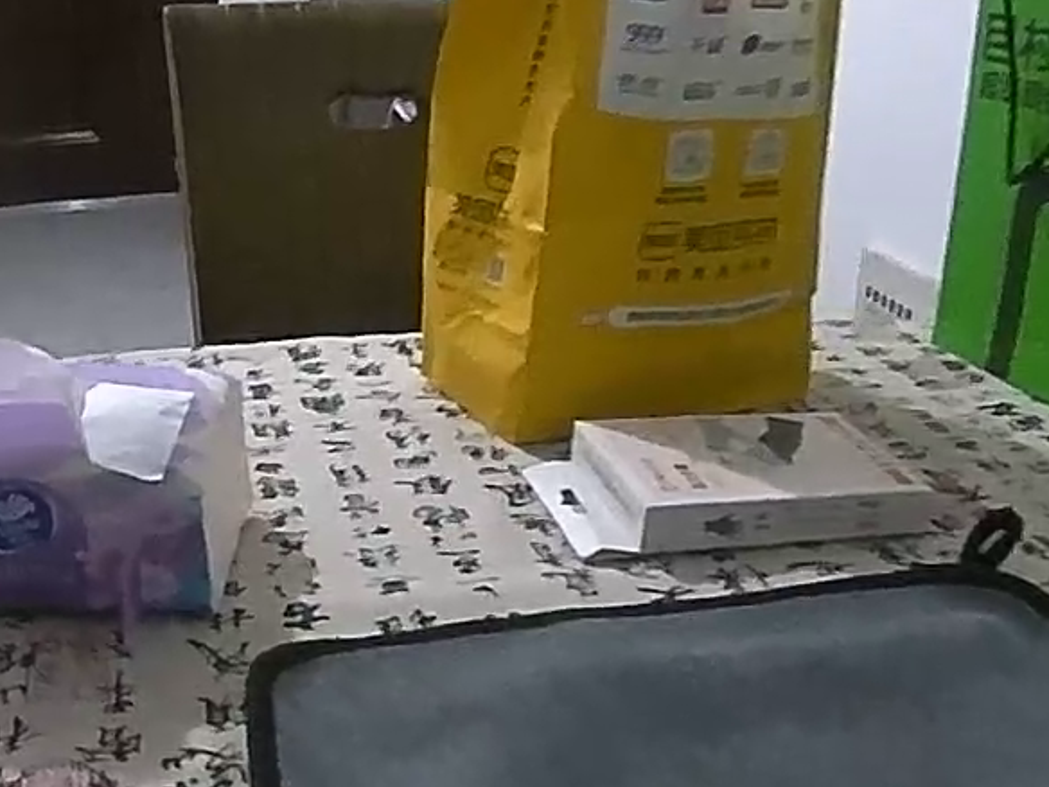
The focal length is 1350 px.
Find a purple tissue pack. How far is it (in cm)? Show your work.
Pixel: (22, 480)
Endpoints: (46, 610), (57, 359)
Size in pixels = √((57 − 46)² + (610 − 359)²) = 251 px
True size ≈ 9.0 cm
Distance = focal length × true size ÷ size in pixels = 1350 × 9.0 ÷ 251 = 48.4 cm
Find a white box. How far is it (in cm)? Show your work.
Pixel: (730, 480)
Endpoints: (537, 493), (911, 472)
Size in pixels = √((911 − 537)² + (493 − 472)²) = 375 px
True size ≈ 16.2 cm
Distance = focal length × true size ÷ size in pixels = 1350 × 16.2 ÷ 375 = 58.3 cm
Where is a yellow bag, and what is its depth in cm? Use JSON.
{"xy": [640, 26], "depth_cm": 53.3}
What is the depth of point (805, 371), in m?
0.681
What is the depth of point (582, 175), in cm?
56.7
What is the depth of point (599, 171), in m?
0.565
